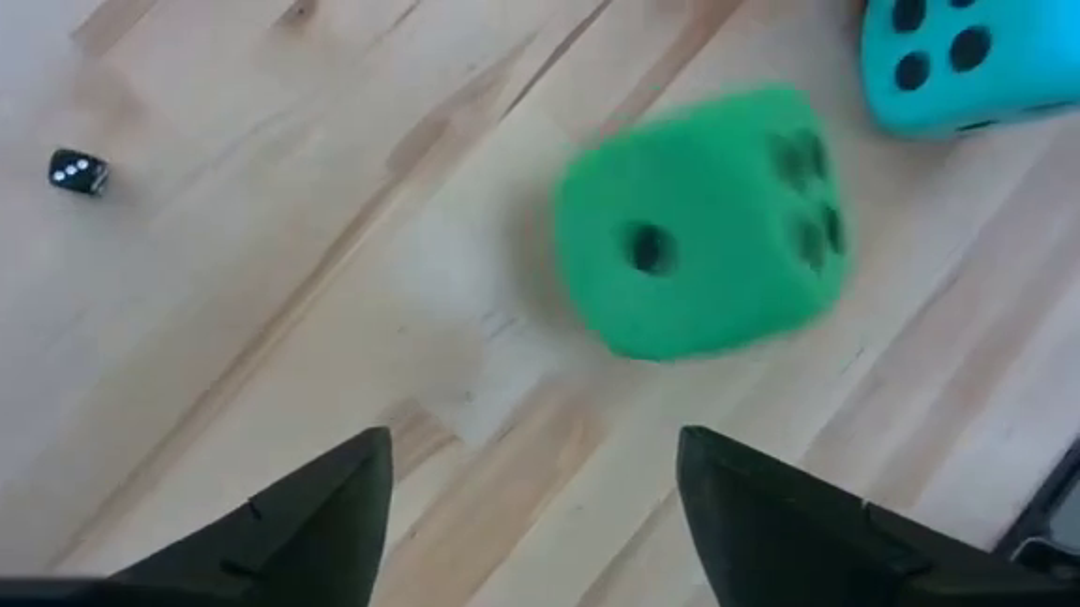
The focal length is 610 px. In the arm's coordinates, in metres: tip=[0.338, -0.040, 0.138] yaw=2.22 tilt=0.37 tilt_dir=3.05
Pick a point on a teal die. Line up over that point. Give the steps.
Teal die: at (968, 62)
Spot straight below the gripper: (420, 360)
Error right in the picture ≈ 0.220 m
Error up in the picture ≈ 0.123 m
Picture right, in the arm's axes = (cos(yaw), sin(yaw)) = (cos(2.22), sin(2.22)) = (-0.605, 0.797)
Picture up, in the arm's axes = (-sin(yaw), cos(yaw)) = (-0.797, -0.605)
Move = error right × picture right + error up × picture up = 0.220 × (-0.605, 0.797) + 0.123 × (-0.797, -0.605) = (-0.231, 0.101) m
Target = tip + move = (0.338, -0.040) + (-0.231, 0.101) = (0.107, 0.061) m
Length of the move = √((-0.231)² + 0.101²) = 0.252 m
Lined up to begin with (within 0.02 m)? 0.252 ≥ 0.02, so no
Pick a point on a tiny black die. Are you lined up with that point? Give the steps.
Tiny black die: at (77, 173)
Spot straight below the gripper: (420, 360)
Error right in the picture ≈ -0.121 m
Error up in the picture ≈ 0.070 m
Picture right, in the arm's axes = (cos(yaw), sin(yaw)) = (cos(2.22), sin(2.22)) = (-0.605, 0.797)
Picture up, in the arm's axes = (-sin(yaw), cos(yaw)) = (-0.797, -0.605)
Move = error right × picture right + error up × picture up = -0.121 × (-0.605, 0.797) + 0.070 × (-0.797, -0.605) = (0.017, -0.139) m
Target = tip + move = (0.338, -0.040) + (0.017, -0.139) = (0.355, -0.179) m
Length of the move = √(0.017² + (-0.139)²) = 0.140 m
Lined up (within 0.02 m)? 0.140 ≥ 0.02, so no
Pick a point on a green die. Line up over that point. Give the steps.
Green die: at (700, 225)
Spot straight below the gripper: (420, 360)
Error right in the picture ≈ 0.075 m
Error up in the picture ≈ 0.049 m
Picture right, in the arm's axes = (cos(yaw), sin(yaw)) = (cos(2.22), sin(2.22)) = (-0.605, 0.797)
Picture up, in the arm's axes = (-sin(yaw), cos(yaw)) = (-0.797, -0.605)
Move = error right × picture right + error up × picture up = 0.075 × (-0.605, 0.797) + 0.049 × (-0.797, -0.605) = (-0.084, 0.030) m
Target = tip + move = (0.338, -0.040) + (-0.084, 0.030) = (0.254, -0.010) m
Length of the move = √((-0.084)² + 0.030²) = 0.089 m
Lined up to begin with (within 0.02 m)? 0.089 ≥ 0.02, so no
